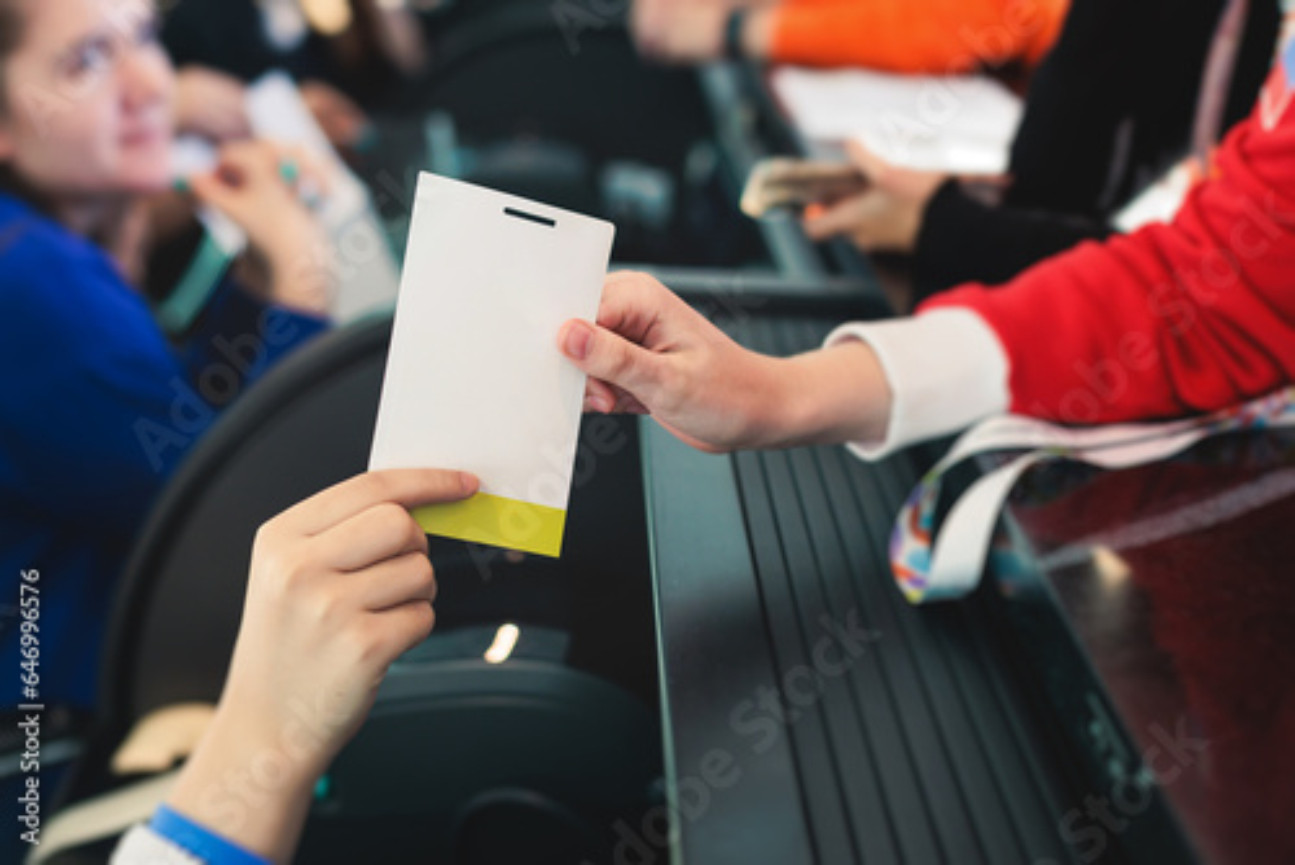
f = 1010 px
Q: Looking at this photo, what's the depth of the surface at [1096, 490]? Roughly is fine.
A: The surface at [1096, 490] lies at roughly 534 mm from the camera.
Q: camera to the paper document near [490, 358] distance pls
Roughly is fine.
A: From where the picture was taken, the paper document near [490, 358] is about 403 mm away.
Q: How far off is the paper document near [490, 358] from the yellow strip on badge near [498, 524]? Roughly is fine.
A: distance from the yellow strip on badge near [498, 524] to the paper document near [490, 358] is roughly 72 mm
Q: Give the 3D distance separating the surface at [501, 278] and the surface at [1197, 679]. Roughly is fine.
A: Measured in 3D, the distance from the surface at [501, 278] to the surface at [1197, 679] is 341 mm.
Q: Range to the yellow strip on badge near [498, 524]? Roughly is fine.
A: The distance between the lens and the yellow strip on badge near [498, 524] is 426 mm.
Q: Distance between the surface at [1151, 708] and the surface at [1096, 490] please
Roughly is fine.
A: Measured point to point, the surface at [1151, 708] and the surface at [1096, 490] are 142 mm apart.
